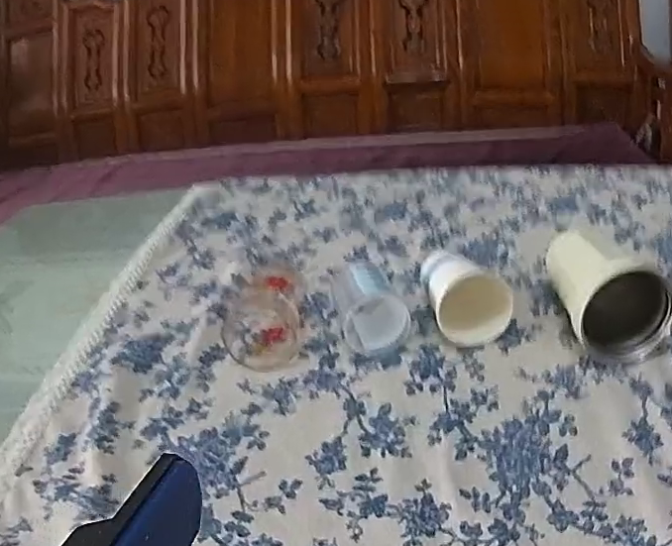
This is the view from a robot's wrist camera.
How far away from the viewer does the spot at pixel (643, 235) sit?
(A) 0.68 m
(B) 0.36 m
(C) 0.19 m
(A) 0.68 m
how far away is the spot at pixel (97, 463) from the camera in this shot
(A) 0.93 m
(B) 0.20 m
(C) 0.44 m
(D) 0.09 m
(C) 0.44 m
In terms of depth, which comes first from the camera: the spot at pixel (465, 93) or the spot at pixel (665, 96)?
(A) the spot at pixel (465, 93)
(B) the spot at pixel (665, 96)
(B) the spot at pixel (665, 96)
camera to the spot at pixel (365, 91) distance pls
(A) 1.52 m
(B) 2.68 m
(A) 1.52 m
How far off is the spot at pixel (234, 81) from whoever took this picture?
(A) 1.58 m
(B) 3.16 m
(A) 1.58 m
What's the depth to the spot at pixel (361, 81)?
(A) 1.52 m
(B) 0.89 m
(A) 1.52 m
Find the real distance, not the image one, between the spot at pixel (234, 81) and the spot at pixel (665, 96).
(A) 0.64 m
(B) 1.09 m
(B) 1.09 m
